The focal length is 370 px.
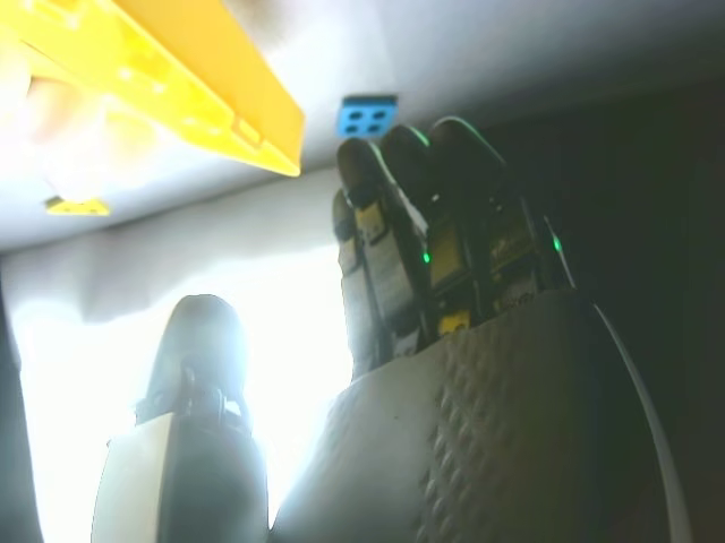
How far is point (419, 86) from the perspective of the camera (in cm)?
31.4

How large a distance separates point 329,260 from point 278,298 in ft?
0.250

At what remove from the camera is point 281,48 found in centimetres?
23.9

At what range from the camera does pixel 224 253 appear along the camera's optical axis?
1.438ft

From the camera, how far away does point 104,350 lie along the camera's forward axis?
0.464 metres

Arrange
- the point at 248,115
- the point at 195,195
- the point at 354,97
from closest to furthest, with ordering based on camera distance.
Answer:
1. the point at 248,115
2. the point at 354,97
3. the point at 195,195

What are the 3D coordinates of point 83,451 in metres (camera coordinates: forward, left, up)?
(0.455, 0.378, -0.203)

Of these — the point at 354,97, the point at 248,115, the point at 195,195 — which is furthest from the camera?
the point at 195,195

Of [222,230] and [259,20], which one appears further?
[222,230]

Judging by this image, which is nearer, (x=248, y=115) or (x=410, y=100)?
(x=248, y=115)

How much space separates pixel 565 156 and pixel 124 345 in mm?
581

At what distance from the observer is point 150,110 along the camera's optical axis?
8.95 inches

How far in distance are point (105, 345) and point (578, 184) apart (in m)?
0.607

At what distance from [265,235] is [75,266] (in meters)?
0.265

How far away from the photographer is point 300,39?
23.6cm

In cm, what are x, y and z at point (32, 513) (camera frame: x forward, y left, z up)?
(44.8, 44.3, -28.0)

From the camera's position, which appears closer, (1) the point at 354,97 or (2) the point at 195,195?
(1) the point at 354,97

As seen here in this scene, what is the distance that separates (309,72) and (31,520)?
618 mm

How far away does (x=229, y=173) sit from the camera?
1.284ft

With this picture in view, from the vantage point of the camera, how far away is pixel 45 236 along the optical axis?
17.78 inches

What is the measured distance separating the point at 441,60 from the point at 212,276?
33.5 cm

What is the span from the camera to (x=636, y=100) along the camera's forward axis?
411mm

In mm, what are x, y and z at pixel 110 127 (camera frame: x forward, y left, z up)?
(229, 173, 101)
